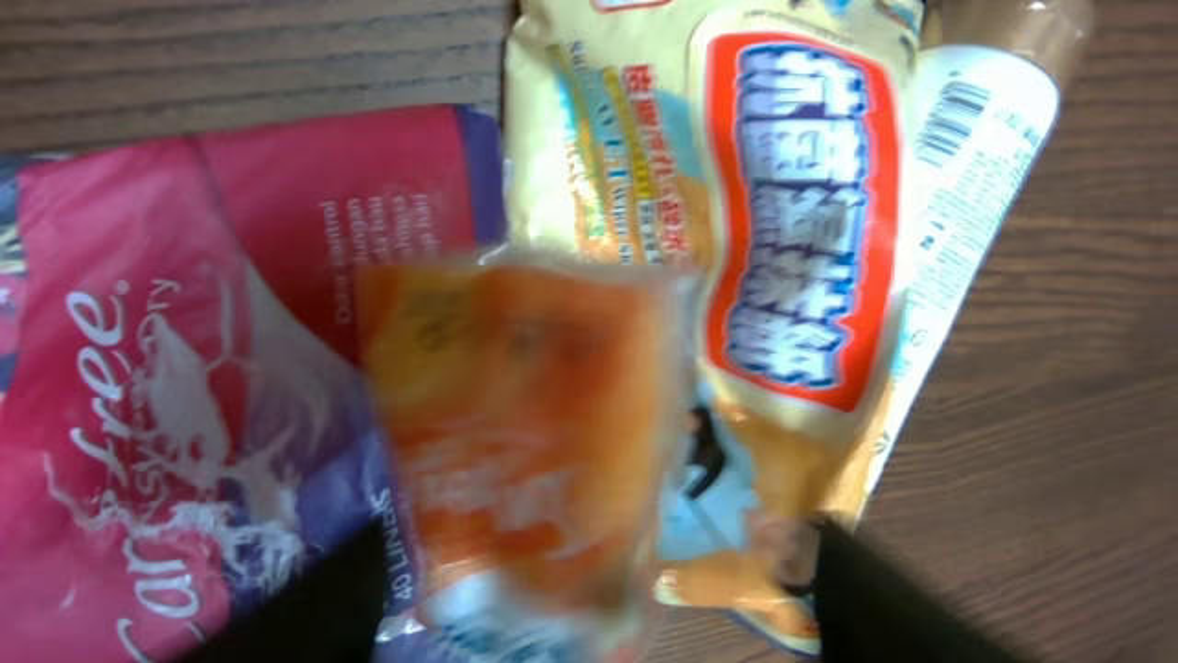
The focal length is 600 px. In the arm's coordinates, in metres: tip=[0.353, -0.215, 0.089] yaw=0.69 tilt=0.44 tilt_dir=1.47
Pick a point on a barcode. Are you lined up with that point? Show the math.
Barcode: at (947, 129)
Spot straight below the gripper: (585, 544)
Offset right in the image ≈ 0.124 m
Offset up in the image ≈ 0.082 m
Image right, in the arm's axes = (cos(yaw), sin(yaw)) = (cos(0.69), sin(0.69)) = (0.771, 0.637)
Image up, in the arm's axes = (-sin(yaw), cos(yaw)) = (-0.637, 0.771)
Move = offset right × image right + offset up × image up = 0.124 × (0.771, 0.637) + 0.082 × (-0.637, 0.771) = (0.043, 0.142) m
Goal = tip + move = (0.353, -0.215) + (0.043, 0.142) = (0.396, -0.073) m
Distance to move = √(0.043² + 0.142²) = 0.148 m
Lined up (within 0.02 m)? 0.148 ≥ 0.02, so no
